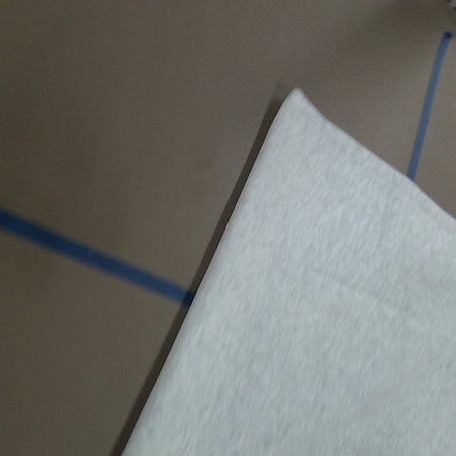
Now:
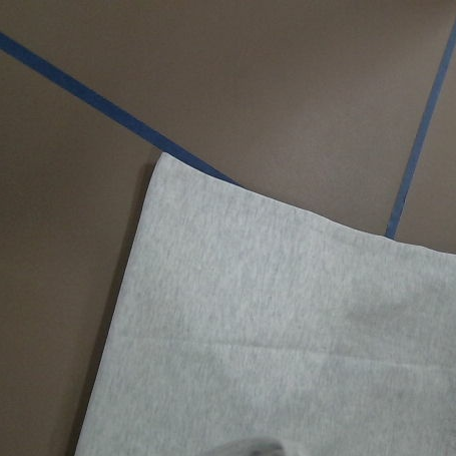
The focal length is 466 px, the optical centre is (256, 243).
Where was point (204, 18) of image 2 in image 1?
[160, 93]
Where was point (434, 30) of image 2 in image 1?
[418, 73]
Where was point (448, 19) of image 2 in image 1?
[432, 58]
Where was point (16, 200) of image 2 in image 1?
out of view
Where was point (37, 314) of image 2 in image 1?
out of view
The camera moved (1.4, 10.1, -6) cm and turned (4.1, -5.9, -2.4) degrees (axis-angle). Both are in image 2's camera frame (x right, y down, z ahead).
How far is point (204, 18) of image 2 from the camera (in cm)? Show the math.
In image 1: (160, 93)
Lens distortion: small
Without the rotation = (160, 93) rotated by (-4.1, 5.9, 2.4) degrees = (216, 128)
Shift in y = 128 − 18 = 110 px
Pixels from centre = 128 − 243 = -115 px
Depth = (focal length × move down − pixels from centre × move ahead) ÷ shift = (466 × 10.1 − (-115) × (-6)) ÷ 110 = (4706.6 − 690) ÷ 110 = 4016.6 ÷ 110 = 36.5 cm
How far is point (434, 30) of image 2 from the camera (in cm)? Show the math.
In image 1: (418, 73)
Lens distortion: small
Without the rotation = (418, 73) rotated by (-4.1, 5.9, 2.4) degrees = (476, 112)
Shift in y = 112 − 30 = 82 px
Pixels from centre = 112 − 243 = -131 px
Depth = (focal length × move down − pixels from centre × move ahead) ÷ shift = (466 × 10.1 − (-131) × (-6)) ÷ 82 = (4706.6 − 786) ÷ 82 = 3920.6 ÷ 82 = 47.8 cm
